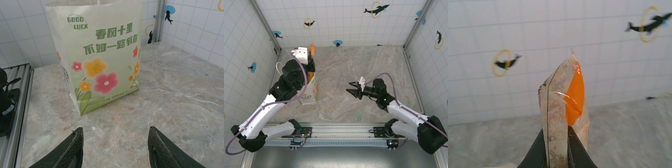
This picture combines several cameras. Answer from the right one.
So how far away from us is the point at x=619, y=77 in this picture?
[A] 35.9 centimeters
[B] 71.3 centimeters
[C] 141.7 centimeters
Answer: [B]
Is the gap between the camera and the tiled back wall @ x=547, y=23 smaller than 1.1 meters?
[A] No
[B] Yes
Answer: [B]
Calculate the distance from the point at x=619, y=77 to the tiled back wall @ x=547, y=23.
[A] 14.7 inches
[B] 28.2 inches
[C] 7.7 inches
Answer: [A]
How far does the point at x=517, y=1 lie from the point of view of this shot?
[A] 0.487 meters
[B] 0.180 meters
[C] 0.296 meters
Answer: [A]
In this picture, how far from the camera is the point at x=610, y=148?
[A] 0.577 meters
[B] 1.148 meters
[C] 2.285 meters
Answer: [A]
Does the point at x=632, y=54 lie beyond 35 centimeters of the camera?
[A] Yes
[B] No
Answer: [A]
